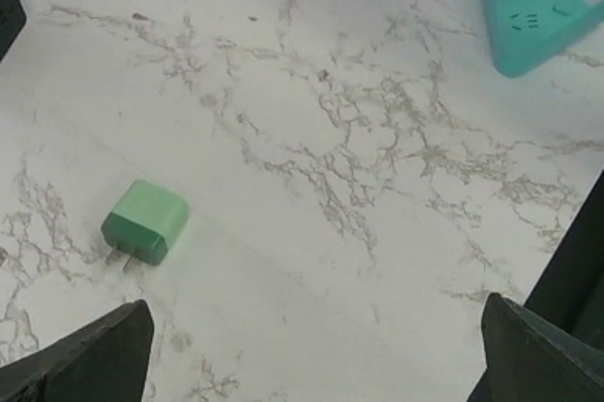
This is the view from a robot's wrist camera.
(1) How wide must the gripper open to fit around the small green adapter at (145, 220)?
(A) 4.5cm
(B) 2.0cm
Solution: A
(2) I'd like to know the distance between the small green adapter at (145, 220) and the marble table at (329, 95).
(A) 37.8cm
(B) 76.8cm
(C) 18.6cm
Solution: C
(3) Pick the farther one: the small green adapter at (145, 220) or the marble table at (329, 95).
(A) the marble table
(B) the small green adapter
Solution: A
